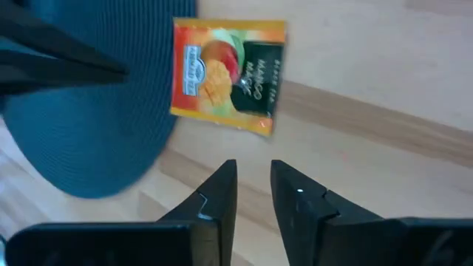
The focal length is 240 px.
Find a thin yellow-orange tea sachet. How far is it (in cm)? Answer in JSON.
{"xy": [227, 50], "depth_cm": 15.1}
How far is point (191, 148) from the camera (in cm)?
18.2
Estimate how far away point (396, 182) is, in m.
0.120
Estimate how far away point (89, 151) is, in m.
0.248
